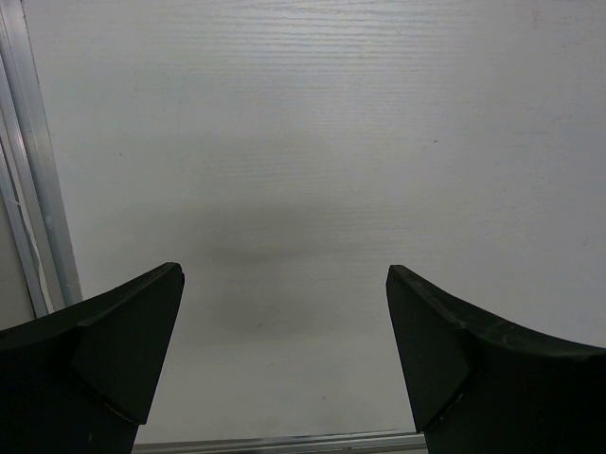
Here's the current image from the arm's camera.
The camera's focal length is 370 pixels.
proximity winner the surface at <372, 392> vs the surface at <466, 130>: the surface at <466, 130>
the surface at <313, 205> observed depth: 307 millimeters
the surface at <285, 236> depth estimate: 314 millimeters
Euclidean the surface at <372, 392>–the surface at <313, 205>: 200 millimeters
